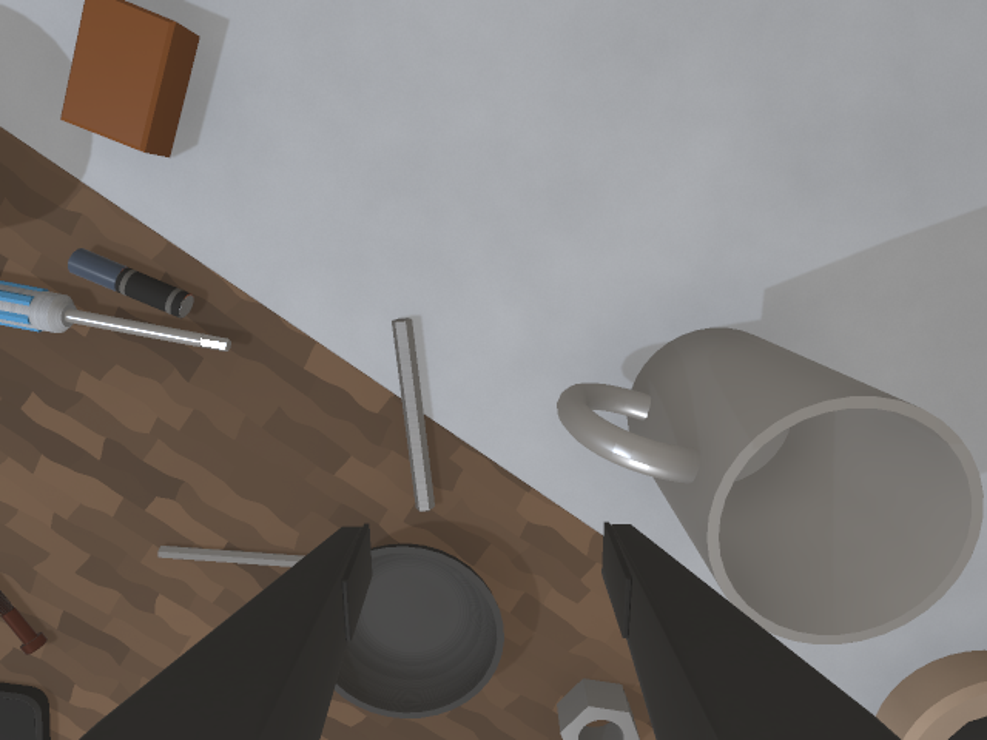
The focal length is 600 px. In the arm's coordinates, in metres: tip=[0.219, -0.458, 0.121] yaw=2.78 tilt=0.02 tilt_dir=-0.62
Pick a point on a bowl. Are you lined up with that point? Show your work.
Bowl: at (421, 635)
Spot straight below the gripper: (492, 364)
Gap right in the picture ≈ -0.033 m
Gap up in the picture ≈ -0.125 m
Picture right, in the arm's axes = (cos(yaw), sin(yaw)) = (cos(2.78), sin(2.78)) = (-0.935, 0.354)
Picture up, in the arm's axes = (-sin(yaw), cos(yaw)) = (-0.354, -0.935)
Move = gap right × picture right + gap up × picture up = -0.033 × (-0.935, 0.354) + (-0.125) × (-0.354, -0.935) = (0.075, 0.105) m
Goal = tip + move = (0.219, -0.458) + (0.075, 0.105) = (0.294, -0.353) m
Distance to move = √(0.075² + 0.105²) = 0.129 m
Lined up (within 0.02 m)? 0.129 ≥ 0.02, so no
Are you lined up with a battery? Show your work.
Battery: at (130, 282)
Spot straight below the gripper: (492, 364)
Gap right in the picture ≈ -0.137 m
Gap up in the picture ≈ 0.035 m
Picture right, in the arm's axes = (cos(yaw), sin(yaw)) = (cos(2.78), sin(2.78)) = (-0.935, 0.354)
Picture up, in the arm's axes = (-sin(yaw), cos(yaw)) = (-0.354, -0.935)
Move = gap right × picture right + gap up × picture up = -0.137 × (-0.935, 0.354) + 0.035 × (-0.354, -0.935) = (0.116, -0.081) m
Goal = tip + move = (0.219, -0.458) + (0.116, -0.081) = (0.335, -0.539) m
Distance to move = √(0.116² + (-0.081)²) = 0.141 m
Lined up (within 0.02 m)? 0.141 ≥ 0.02, so no
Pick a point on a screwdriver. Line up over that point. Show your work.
Screwdriver: at (65, 313)
Spot straight below the gripper: (492, 364)
Gap right in the picture ≈ -0.164 m
Gap up in the picture ≈ 0.024 m
Picture right, in the arm's axes = (cos(yaw), sin(yaw)) = (cos(2.78), sin(2.78)) = (-0.935, 0.354)
Picture up, in the arm's axes = (-sin(yaw), cos(yaw)) = (-0.354, -0.935)
Move = gap right × picture right + gap up × picture up = -0.164 × (-0.935, 0.354) + 0.024 × (-0.354, -0.935) = (0.145, -0.080) m
Goal = tip + move = (0.219, -0.458) + (0.145, -0.080) = (0.364, -0.538) m
Distance to move = √(0.145² + (-0.080)²) = 0.166 m
Lined up to begin with (within 0.02 m)? 0.166 ≥ 0.02, so no
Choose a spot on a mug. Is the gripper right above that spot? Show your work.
Mug: at (810, 497)
Spot straight below the gripper: (492, 364)
Gap right in the picture ≈ 0.115 m
Gap up in the picture ≈ -0.041 m
Picture right, in the arm's axes = (cos(yaw), sin(yaw)) = (cos(2.78), sin(2.78)) = (-0.935, 0.354)
Picture up, in the arm's axes = (-sin(yaw), cos(yaw)) = (-0.354, -0.935)
Move = gap right × picture right + gap up × picture up = 0.115 × (-0.935, 0.354) + (-0.041) × (-0.354, -0.935) = (-0.093, 0.079) m
Goal = tip + move = (0.219, -0.458) + (-0.093, 0.079) = (0.126, -0.379) m
Distance to move = √((-0.093)² + 0.079²) = 0.122 m
Lined up (within 0.02 m)? 0.122 ≥ 0.02, so no
